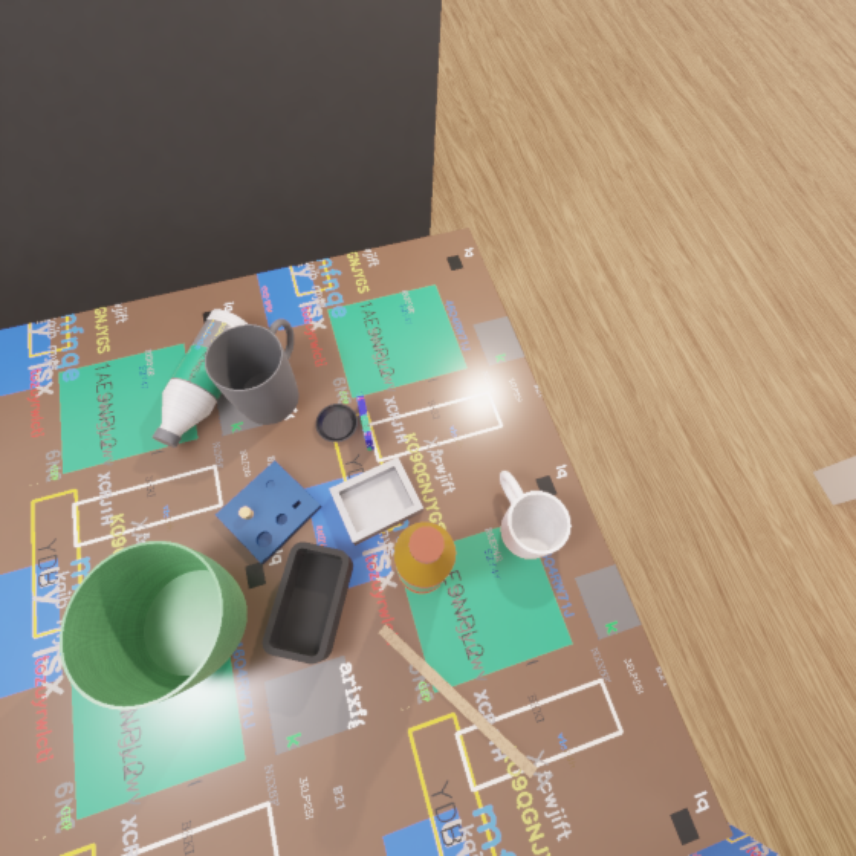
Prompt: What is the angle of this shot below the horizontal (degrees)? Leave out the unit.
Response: 68

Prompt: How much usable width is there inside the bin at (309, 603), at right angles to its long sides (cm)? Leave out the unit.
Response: 5.4

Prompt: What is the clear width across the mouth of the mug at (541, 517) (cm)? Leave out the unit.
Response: 6.5

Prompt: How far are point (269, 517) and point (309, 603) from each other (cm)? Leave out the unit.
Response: 11.4

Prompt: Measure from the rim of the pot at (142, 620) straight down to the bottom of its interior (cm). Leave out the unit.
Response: 11.8

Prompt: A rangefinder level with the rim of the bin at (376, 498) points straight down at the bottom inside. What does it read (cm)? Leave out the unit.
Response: 1.7

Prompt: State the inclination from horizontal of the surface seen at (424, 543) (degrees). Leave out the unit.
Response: 0

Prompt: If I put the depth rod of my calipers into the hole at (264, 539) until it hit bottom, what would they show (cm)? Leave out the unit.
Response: 0.9

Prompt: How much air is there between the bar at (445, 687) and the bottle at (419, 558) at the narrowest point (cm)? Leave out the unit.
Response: 4.6

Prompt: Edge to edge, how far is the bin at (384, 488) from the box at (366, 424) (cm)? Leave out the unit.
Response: 3.0

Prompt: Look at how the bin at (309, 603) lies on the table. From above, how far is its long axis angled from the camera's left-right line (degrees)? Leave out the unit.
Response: 78

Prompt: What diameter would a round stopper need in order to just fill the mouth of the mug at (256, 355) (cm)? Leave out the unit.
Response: 8.5

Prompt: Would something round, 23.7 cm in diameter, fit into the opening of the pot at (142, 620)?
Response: No

